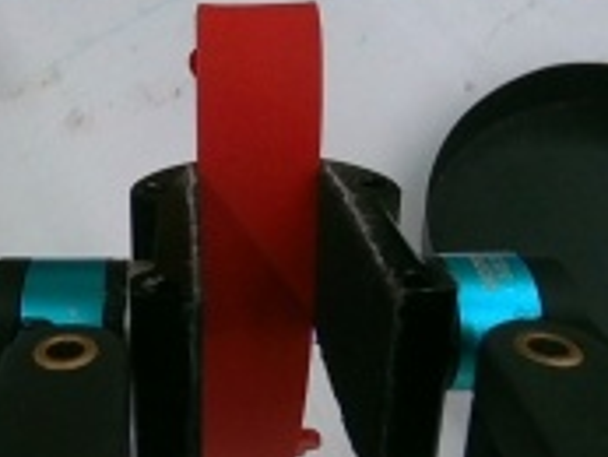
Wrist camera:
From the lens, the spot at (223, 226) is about 10.8 centimetres away.
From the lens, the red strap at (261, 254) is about 11.1 centimetres away.
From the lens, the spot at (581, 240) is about 34.4 centimetres away.
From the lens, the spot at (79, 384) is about 6.3 centimetres away.
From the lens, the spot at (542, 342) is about 7.6 centimetres away.
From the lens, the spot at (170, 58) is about 40.4 centimetres away.
